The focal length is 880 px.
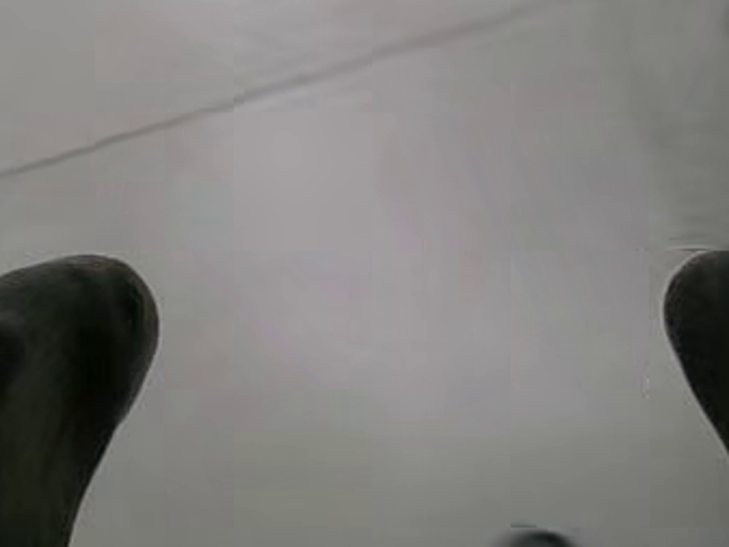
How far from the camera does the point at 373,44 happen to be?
72.9 centimetres

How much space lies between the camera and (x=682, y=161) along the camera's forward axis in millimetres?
628

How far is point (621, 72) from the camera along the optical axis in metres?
0.651

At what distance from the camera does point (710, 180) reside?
2.043 feet

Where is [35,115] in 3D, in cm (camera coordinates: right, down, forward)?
(-30.6, -14.8, 81.3)

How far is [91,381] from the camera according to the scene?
0.087 m

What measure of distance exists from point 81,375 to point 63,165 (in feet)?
2.505

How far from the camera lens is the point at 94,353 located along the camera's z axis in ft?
0.277

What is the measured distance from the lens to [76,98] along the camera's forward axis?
804 mm

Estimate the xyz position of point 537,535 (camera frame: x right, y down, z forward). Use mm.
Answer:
(120, 180, 620)

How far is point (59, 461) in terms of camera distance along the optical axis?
0.082 meters

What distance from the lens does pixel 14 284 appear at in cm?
9.2

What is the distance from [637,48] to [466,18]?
0.459 ft

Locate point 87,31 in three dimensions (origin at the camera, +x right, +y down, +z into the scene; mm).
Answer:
(-259, -227, 809)

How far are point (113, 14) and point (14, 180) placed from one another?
180mm

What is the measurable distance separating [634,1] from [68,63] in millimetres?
508
